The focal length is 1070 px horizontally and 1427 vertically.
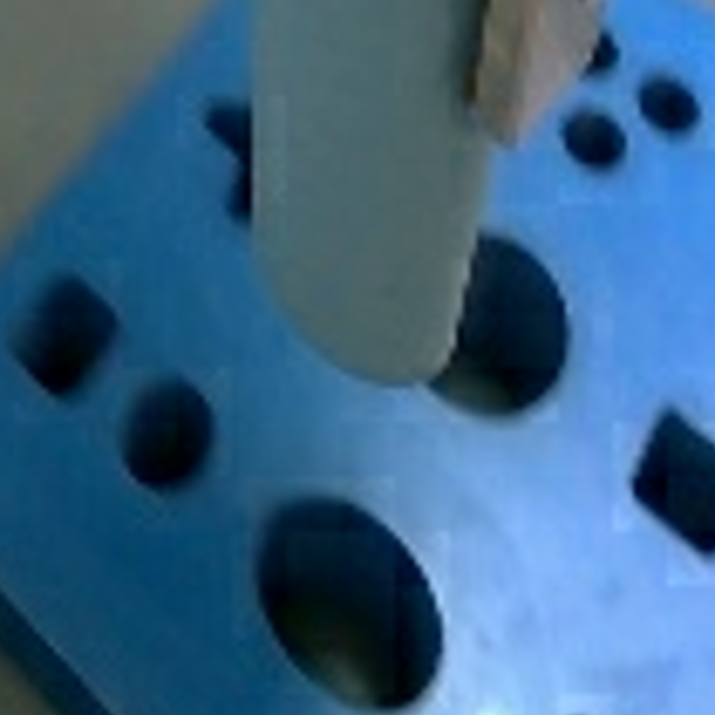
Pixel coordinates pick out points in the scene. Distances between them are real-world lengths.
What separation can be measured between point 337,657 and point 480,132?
15.7 cm

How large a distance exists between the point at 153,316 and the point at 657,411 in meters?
0.12

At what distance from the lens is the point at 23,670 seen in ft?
0.90

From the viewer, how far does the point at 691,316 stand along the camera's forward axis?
0.918 feet

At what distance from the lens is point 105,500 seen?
9.67 inches

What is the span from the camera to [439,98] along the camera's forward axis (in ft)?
0.46

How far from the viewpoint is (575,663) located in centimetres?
24.2

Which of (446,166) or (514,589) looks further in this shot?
(514,589)

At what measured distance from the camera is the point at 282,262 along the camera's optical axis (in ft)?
0.56

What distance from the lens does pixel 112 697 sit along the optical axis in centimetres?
23.0

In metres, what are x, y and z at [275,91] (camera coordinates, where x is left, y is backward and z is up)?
(0.012, -0.148, 0.028)

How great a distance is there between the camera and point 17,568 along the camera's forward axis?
238 millimetres

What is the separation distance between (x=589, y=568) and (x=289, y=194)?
0.407 feet

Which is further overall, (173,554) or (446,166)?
(173,554)

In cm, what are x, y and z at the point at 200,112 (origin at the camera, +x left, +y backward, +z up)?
(4.3, -29.1, 5.1)

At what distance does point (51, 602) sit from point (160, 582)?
0.02 meters

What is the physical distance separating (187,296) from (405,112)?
0.454 ft

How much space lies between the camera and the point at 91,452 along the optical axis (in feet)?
0.82

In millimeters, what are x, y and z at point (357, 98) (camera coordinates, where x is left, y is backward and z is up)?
(0, -139, 26)

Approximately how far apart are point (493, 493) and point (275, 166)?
0.382ft
